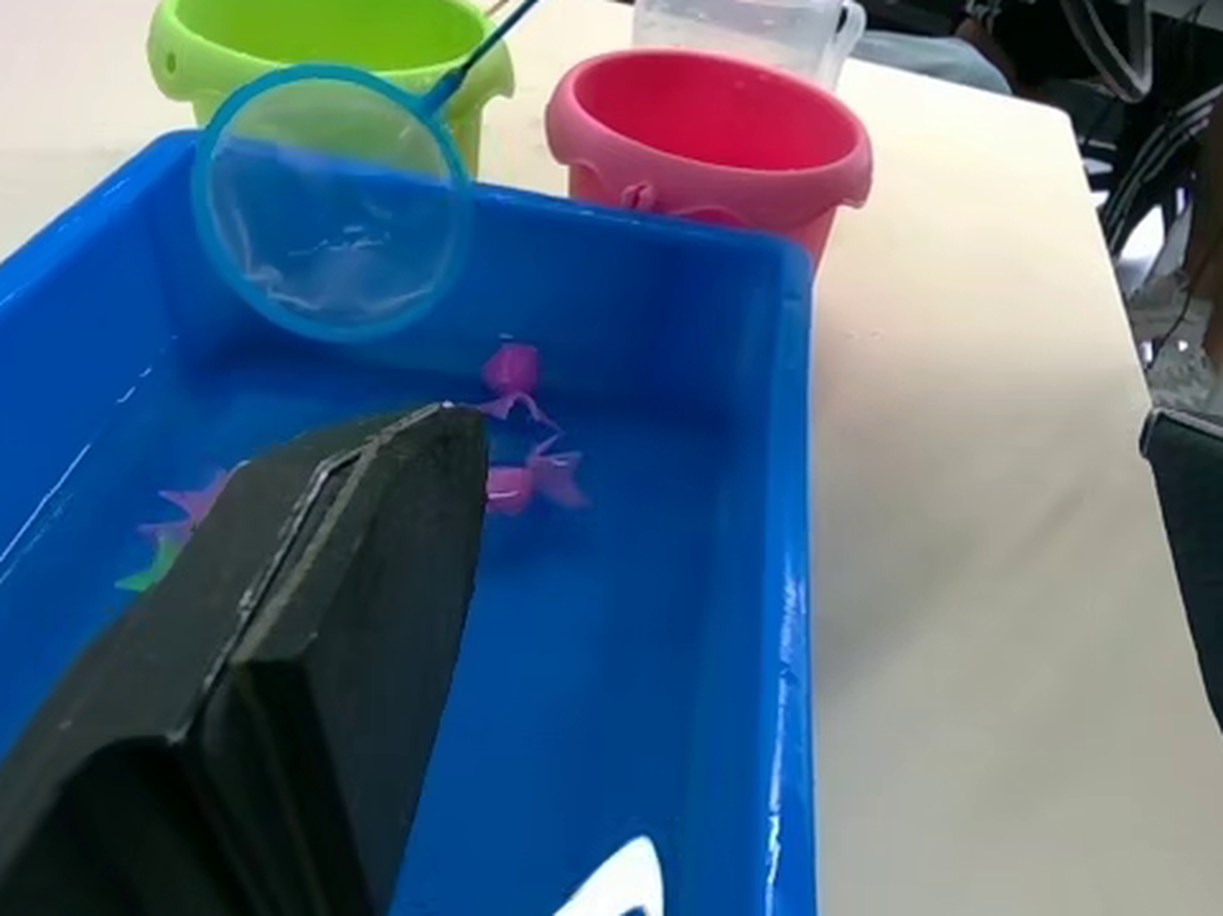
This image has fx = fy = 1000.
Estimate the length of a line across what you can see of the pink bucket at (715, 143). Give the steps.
Physical size ~ 10.7 cm
Edges: (549, 102), (870, 182)
Size in the image = sqrt((870 - 549)**2 + (182 - 102)**2) = 331 px
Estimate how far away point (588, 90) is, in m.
0.34
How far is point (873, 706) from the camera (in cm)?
27.6
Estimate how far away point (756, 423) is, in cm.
26.7
